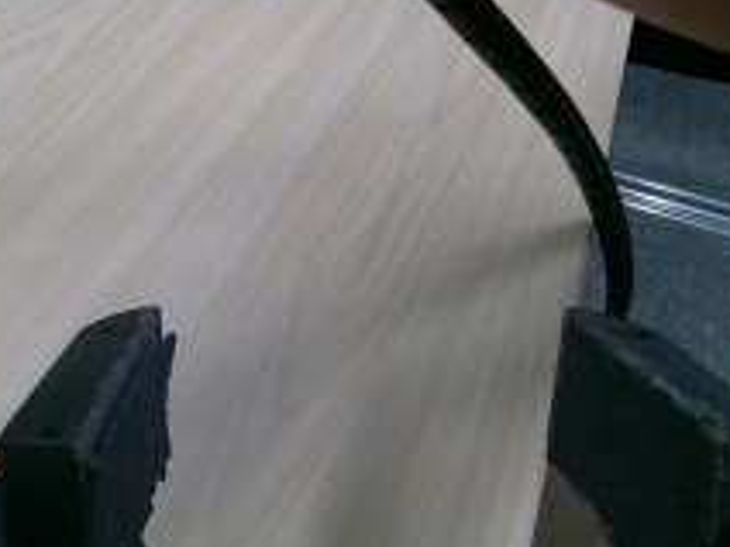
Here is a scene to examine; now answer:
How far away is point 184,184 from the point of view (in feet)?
0.86

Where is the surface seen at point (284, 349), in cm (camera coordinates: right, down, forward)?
(-2.4, 2.2, 21.6)

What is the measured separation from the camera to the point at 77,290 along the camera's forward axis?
221 mm

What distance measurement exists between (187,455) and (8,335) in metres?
0.07

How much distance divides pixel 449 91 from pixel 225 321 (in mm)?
157

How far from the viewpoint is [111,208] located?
9.76 inches

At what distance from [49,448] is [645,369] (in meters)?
0.06

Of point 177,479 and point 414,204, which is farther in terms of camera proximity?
point 414,204

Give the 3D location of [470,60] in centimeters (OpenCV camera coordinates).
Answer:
(4.6, -9.4, 34.4)

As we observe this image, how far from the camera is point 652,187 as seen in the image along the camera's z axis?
135.6 cm

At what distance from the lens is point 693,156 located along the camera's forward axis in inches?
56.59

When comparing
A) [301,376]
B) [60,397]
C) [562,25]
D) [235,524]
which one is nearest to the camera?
[60,397]

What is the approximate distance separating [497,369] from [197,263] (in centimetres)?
9.8

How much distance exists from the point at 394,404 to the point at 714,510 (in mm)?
137

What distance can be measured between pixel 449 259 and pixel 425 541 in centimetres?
10.0

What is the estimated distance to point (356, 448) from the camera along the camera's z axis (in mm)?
196

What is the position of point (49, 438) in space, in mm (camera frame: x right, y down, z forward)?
(-31, 16, 69)

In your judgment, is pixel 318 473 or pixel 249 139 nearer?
pixel 318 473

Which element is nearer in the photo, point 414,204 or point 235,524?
point 235,524

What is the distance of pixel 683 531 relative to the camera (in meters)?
0.08

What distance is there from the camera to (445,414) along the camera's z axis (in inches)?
8.16

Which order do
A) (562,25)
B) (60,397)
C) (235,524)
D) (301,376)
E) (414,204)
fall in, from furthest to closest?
(562,25) > (414,204) > (301,376) > (235,524) > (60,397)

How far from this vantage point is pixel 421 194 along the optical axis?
273 millimetres
